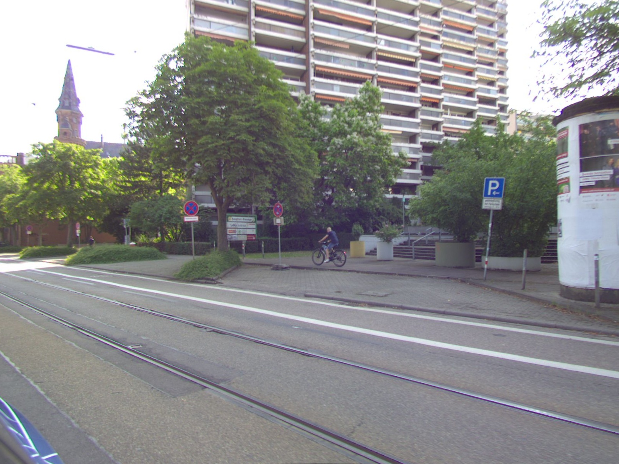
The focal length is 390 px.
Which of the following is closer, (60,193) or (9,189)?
(60,193)

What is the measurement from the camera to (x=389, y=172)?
30.0 metres

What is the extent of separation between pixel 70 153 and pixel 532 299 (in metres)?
37.6

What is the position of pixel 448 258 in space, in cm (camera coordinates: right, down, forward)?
(713, 133, 1944)

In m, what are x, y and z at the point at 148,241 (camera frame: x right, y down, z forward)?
(-15.24, 0.90, 37.24)

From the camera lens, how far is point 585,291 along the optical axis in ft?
30.2

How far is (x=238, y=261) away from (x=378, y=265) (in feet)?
21.0

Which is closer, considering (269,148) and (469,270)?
(469,270)

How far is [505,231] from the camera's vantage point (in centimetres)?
1517

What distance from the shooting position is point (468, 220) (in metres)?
15.5

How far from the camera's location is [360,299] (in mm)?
9548

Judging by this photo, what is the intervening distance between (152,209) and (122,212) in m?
10.6

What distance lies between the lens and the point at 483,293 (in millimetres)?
9874

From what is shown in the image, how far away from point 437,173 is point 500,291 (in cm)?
4114

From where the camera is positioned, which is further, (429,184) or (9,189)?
(9,189)

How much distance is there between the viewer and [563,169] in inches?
484

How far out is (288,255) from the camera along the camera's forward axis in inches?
1135

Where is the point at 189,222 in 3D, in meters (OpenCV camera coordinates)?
(-9.45, -0.72, 30.88)

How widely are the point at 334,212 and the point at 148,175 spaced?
19.7 metres

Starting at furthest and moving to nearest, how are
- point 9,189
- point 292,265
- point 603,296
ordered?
point 9,189 → point 292,265 → point 603,296

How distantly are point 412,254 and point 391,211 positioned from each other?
41.9 ft

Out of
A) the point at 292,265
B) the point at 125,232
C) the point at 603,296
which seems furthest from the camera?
the point at 125,232

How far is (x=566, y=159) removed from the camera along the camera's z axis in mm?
13304
